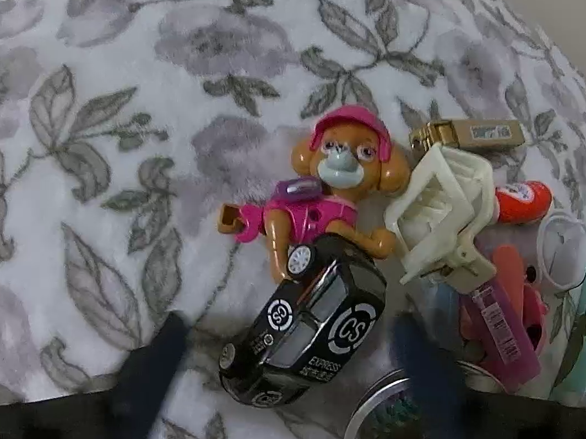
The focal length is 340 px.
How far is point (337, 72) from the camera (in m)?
0.17
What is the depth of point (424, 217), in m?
0.13
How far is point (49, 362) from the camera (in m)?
0.11
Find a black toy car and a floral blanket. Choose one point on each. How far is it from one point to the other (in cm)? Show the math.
Black toy car: pixel (315, 320), depth ≈ 10.0 cm
Floral blanket: pixel (113, 57), depth ≈ 14.3 cm
Difference in the image plane ≈ 15.4 cm
Depth difference = 14.3 - 10.0 = 4.3 cm
Straight-line distance = √(difference in the image plane² + depth difference²) = √(15.4² + 4.3²) = 16.0 cm
